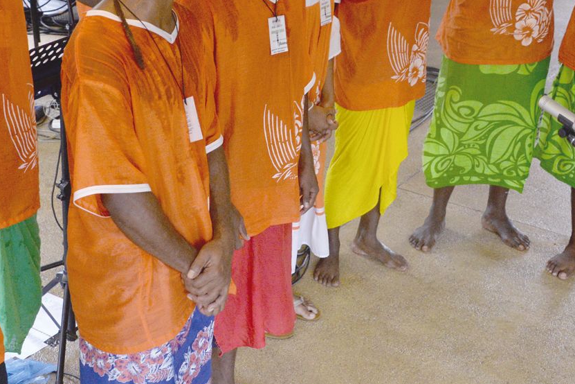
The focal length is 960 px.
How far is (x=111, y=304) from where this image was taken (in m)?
2.01

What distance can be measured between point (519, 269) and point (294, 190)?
1590 mm

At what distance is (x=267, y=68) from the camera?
8.02 feet

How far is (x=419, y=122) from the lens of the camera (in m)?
5.38

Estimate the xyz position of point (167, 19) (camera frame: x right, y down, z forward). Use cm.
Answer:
(-25, -36, 199)

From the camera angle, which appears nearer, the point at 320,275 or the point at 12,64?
the point at 12,64

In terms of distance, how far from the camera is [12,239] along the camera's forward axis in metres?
2.43

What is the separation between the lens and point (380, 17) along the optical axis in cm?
335

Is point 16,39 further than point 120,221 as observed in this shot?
Yes

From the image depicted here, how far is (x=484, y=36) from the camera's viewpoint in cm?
365

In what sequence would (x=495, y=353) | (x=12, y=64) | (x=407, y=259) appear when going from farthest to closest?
(x=407, y=259), (x=495, y=353), (x=12, y=64)

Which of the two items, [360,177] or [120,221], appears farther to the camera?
[360,177]

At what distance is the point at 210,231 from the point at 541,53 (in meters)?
2.11

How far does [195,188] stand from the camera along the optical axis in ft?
6.74

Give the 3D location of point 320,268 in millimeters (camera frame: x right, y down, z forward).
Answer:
(122, 291, 3692)

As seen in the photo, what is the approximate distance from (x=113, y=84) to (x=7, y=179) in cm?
63

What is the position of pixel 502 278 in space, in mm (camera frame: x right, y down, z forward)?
(840, 339, 3827)

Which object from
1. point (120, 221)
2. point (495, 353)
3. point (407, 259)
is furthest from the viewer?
point (407, 259)

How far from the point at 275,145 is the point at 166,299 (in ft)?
2.18

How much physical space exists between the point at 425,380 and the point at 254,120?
1162mm

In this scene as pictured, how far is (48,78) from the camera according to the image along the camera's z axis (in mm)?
2853

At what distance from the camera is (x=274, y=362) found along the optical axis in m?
3.19

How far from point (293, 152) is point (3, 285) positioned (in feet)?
2.79
